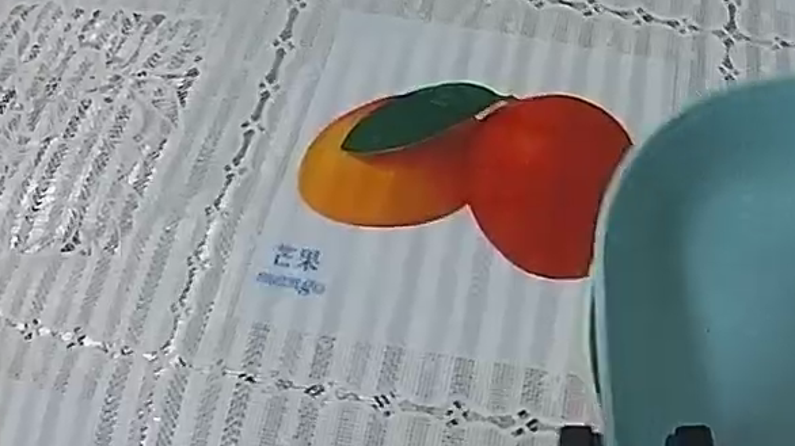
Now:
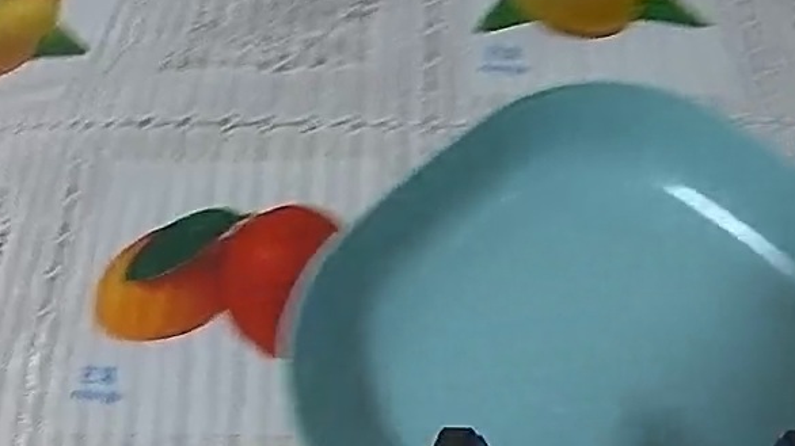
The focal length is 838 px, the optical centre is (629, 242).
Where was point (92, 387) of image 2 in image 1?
[285, 271]
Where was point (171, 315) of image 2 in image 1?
[398, 200]
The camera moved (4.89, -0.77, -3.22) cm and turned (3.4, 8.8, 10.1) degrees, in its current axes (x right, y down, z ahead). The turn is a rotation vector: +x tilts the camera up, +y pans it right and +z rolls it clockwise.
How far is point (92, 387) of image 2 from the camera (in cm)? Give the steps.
In image 1: (285, 271)
Lens distortion: too large to triangulate
Depth by eye: about 19.7 cm
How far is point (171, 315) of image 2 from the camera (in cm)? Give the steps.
In image 1: (398, 200)
Lens distortion: too large to triangulate
Depth by eye: about 21.5 cm
